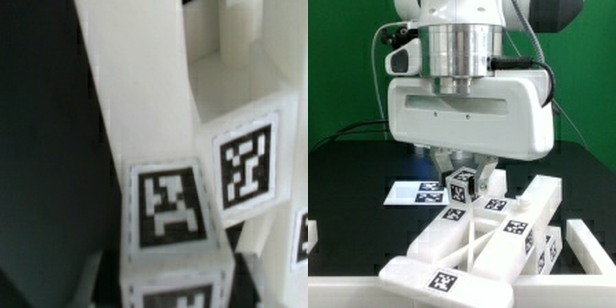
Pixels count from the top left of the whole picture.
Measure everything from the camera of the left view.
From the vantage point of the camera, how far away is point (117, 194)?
7.79 inches

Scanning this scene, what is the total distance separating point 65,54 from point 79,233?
9.3 cm

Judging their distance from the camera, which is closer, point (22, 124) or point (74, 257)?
point (22, 124)

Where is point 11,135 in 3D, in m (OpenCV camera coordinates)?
(-0.121, -0.008, 0.182)

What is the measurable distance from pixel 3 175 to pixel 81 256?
7.9 centimetres

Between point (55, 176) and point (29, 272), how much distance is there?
0.067 metres

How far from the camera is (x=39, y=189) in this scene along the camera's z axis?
19.4cm

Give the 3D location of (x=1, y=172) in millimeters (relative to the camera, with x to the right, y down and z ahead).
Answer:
(-134, 10, 189)

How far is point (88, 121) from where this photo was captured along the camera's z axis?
0.182 meters

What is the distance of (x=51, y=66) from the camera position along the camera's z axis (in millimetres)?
172

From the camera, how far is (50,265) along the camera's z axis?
0.211 m

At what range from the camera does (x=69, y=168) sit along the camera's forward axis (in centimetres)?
19.1

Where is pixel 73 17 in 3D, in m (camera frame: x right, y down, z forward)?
(-0.063, -0.057, 0.165)

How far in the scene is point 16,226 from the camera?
201 millimetres

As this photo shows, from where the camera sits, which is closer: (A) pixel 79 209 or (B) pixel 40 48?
(B) pixel 40 48

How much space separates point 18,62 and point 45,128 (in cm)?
3.5

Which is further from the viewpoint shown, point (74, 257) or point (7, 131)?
point (74, 257)

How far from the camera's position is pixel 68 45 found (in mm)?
169

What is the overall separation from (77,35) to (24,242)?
0.404ft

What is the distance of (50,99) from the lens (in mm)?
177

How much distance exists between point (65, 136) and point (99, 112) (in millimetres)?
32
